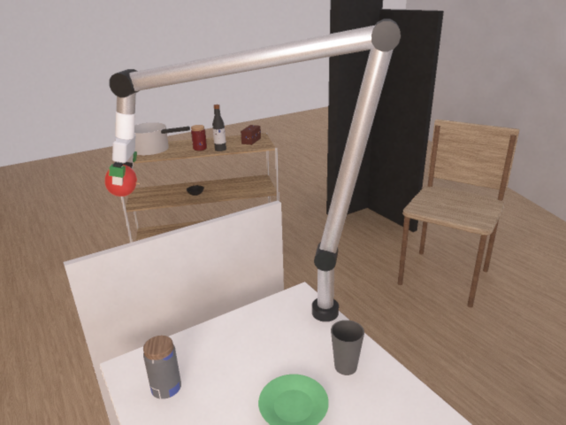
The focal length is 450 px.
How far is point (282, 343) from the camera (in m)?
1.144
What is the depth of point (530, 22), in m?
3.259
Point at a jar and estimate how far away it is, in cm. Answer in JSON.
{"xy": [162, 367], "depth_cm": 95.3}
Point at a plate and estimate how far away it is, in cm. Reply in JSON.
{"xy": [293, 401], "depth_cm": 97.9}
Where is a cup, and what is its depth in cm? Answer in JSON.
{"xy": [347, 350], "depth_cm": 100.0}
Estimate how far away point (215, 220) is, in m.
1.307
